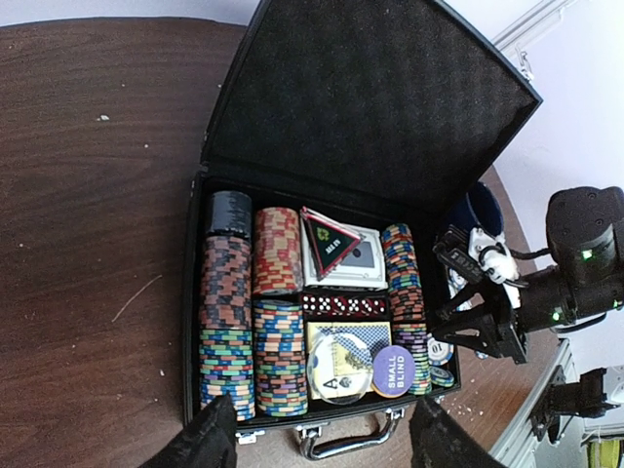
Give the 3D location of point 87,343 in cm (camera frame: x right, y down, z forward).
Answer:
(-17.3, 7.4, 19.2)

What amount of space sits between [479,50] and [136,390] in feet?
1.304

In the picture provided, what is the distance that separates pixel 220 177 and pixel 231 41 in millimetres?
248

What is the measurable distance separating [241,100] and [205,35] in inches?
8.83

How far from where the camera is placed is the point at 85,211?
0.726 feet

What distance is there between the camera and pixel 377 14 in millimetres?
199

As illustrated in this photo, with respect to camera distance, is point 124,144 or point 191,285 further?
point 124,144

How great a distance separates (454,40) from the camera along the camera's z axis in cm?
22.6

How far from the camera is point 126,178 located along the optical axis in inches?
9.81

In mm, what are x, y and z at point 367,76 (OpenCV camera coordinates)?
(38, -135, 241)

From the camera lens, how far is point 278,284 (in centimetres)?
24.7

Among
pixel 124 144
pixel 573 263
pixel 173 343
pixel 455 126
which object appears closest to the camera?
pixel 573 263

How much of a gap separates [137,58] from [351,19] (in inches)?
9.83

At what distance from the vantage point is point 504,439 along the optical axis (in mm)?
395

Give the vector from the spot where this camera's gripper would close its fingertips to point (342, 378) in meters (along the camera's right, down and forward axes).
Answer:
(0.017, 0.061, 0.166)

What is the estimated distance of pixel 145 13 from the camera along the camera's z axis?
308 mm

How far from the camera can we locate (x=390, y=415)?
27.9 centimetres

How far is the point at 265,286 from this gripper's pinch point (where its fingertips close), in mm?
162

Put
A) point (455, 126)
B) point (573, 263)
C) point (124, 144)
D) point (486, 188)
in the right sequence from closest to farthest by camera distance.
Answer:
1. point (573, 263)
2. point (124, 144)
3. point (455, 126)
4. point (486, 188)

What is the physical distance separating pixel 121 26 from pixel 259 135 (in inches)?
10.33

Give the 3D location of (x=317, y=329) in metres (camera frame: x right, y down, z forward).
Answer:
(-0.003, 0.072, 0.269)

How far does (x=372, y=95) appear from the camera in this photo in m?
0.256

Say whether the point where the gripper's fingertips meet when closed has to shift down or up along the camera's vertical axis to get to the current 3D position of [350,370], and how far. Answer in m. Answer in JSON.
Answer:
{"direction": "down", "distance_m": 0.056}

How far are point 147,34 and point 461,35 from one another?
1.147ft

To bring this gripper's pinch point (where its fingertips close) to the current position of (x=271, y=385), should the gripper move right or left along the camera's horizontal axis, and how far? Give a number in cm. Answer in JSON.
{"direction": "left", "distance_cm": 3.7}

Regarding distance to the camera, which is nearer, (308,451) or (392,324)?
(308,451)

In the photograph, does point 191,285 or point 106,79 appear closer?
point 191,285
